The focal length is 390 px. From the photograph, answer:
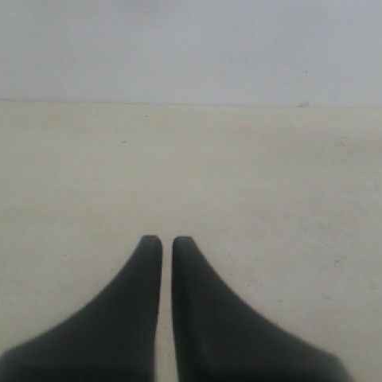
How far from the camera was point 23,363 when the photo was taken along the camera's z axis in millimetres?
52

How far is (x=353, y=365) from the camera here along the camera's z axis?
1.025 ft

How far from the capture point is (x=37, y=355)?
0.055 meters

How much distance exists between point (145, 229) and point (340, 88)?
18.81 inches

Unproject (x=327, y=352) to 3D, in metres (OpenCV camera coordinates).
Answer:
(0.106, 0.125, 0.319)

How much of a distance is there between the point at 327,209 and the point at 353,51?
32.9cm

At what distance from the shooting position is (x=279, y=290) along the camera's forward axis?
0.366m

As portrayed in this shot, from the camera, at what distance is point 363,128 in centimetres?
67.4

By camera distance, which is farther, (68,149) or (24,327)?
(68,149)

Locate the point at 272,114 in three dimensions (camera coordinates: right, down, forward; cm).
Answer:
(14.3, -13.5, 69.1)

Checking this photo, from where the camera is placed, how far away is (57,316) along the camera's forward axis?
0.314m

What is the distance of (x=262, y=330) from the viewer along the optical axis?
0.231 feet

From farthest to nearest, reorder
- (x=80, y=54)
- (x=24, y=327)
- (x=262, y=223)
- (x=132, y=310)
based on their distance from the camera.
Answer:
(x=80, y=54), (x=262, y=223), (x=24, y=327), (x=132, y=310)

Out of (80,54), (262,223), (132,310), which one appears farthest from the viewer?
(80,54)

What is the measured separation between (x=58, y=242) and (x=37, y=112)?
0.992 ft

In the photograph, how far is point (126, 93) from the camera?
0.636 metres

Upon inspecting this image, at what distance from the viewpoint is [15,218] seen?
0.402 metres

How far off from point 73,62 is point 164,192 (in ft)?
0.909

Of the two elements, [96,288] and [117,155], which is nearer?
[96,288]

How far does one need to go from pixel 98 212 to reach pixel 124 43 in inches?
11.51

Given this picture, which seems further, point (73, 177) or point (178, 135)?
point (178, 135)

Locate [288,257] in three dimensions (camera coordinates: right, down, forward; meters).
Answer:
(0.097, 0.067, 0.402)

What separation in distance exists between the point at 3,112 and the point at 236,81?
377 mm
